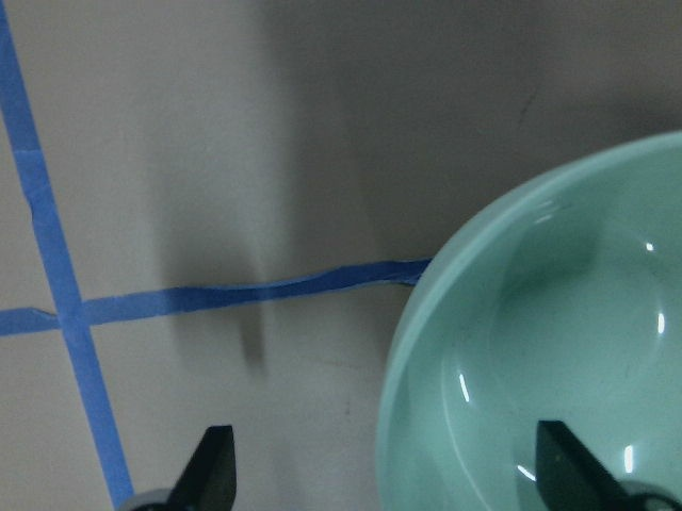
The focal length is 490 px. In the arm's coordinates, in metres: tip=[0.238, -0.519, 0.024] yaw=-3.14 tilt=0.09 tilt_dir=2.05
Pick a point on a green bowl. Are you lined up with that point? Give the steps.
Green bowl: pixel (544, 314)
Spot straight below the gripper: (372, 388)
Offset right in the image ≈ 0.060 m
Offset up in the image ≈ 0.032 m
Image right, in the arm's axes = (cos(yaw), sin(yaw)) = (cos(-3.14), sin(-3.14)) = (-1.000, -0.002)
Image up, in the arm's axes = (-sin(yaw), cos(yaw)) = (0.002, -1.000)
Move = offset right × image right + offset up × image up = 0.060 × (-1.000, -0.002) + 0.032 × (0.002, -1.000) = (-0.060, -0.032) m
New position = tip + move = (0.238, -0.519) + (-0.060, -0.032) = (0.178, -0.551) m
Length of the move = √((-0.060)² + (-0.032)²) = 0.068 m
Lined up (within 0.02 m)? 0.068 ≥ 0.02, so no
